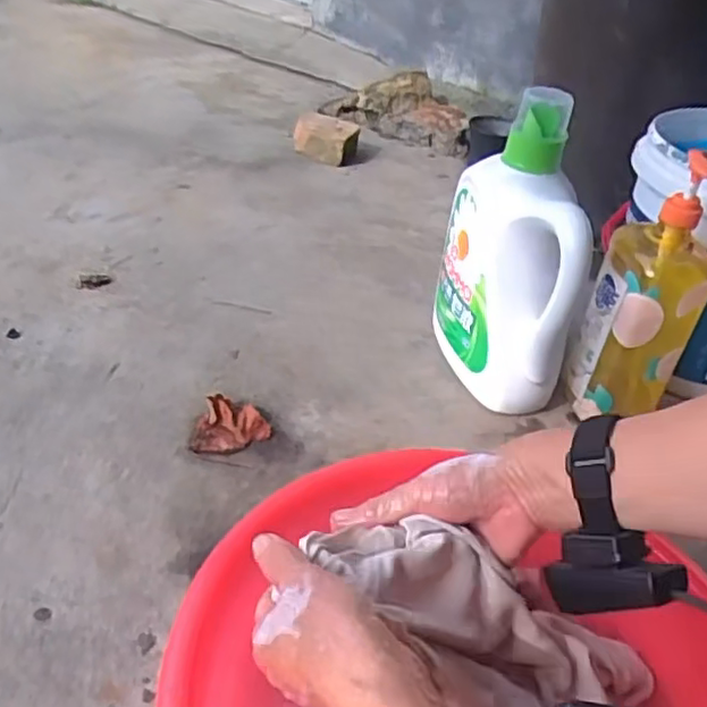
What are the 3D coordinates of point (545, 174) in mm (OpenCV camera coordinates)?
(194, -182, 731)

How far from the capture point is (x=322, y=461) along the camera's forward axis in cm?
71.4

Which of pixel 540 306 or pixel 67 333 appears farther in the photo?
pixel 67 333

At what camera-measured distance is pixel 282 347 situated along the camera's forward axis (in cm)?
85.8

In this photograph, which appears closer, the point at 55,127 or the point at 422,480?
the point at 422,480

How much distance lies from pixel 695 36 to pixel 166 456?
0.891m

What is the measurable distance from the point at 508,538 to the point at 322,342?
0.465 meters

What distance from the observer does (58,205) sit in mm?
1091

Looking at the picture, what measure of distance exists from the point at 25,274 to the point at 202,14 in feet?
4.699

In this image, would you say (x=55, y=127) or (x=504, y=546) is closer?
(x=504, y=546)

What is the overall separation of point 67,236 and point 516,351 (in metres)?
0.644

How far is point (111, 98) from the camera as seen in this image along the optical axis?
1524mm

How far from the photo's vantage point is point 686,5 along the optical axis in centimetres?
94.9

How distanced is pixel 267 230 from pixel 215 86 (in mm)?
722

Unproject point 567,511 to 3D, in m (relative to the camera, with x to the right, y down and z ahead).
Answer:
(0.125, 0.092, 0.418)

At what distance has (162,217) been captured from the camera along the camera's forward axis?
1083 mm

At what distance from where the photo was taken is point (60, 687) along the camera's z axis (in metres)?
0.505

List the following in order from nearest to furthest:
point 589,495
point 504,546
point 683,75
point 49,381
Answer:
point 589,495 → point 504,546 → point 49,381 → point 683,75

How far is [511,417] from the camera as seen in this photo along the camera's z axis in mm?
791

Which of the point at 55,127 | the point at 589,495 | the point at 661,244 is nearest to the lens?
the point at 589,495

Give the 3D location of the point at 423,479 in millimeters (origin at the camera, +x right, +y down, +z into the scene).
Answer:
(45, 80, 454)

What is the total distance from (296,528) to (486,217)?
0.405m

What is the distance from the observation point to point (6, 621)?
0.541m
